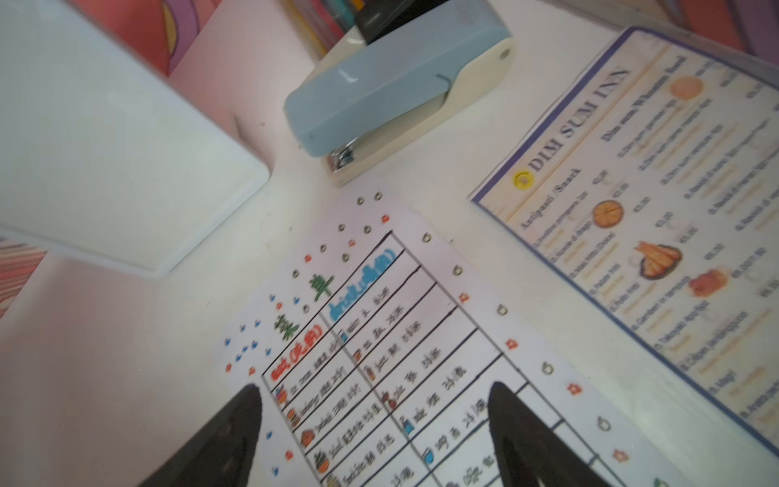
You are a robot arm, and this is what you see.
> In the camera image, is it false that the small DIM SUM INN menu seen at (657, 235) isn't on the light-blue stapler seen at (392, 92)'s left?
no
> If a reach ended at the light-blue stapler seen at (392, 92) instead of the small DIM SUM INN menu seen at (657, 235), which way must the arm go to fix it, left or right?
right
